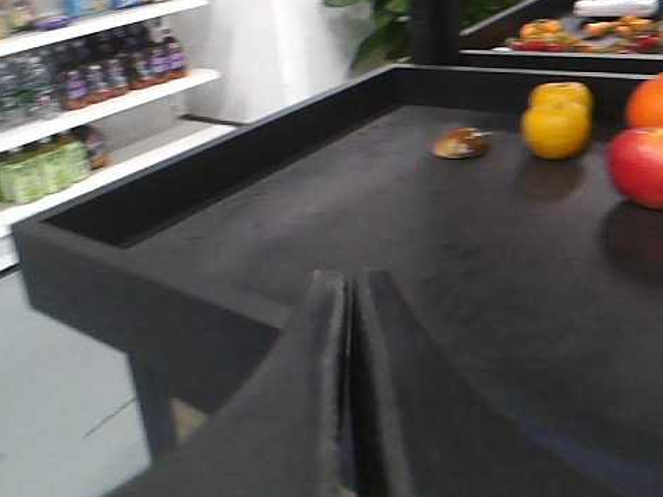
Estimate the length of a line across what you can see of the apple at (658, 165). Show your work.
Real size ≈ 8.4 cm
Endpoints: (658, 128), (658, 207)
Size in the image = 207 - 128 = 79 px
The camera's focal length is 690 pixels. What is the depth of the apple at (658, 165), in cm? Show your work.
Distance from the camera = focal length * real size / size in the image = 690 * 8.4 / 79 = 73.4 cm
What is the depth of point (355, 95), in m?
1.146
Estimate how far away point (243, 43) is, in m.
2.924
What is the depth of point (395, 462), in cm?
6.6
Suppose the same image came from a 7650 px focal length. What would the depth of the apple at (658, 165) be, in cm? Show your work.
Distance from the camera = focal length * real size / size in the image = 7650 * 8.4 / 79 = 813.4 cm
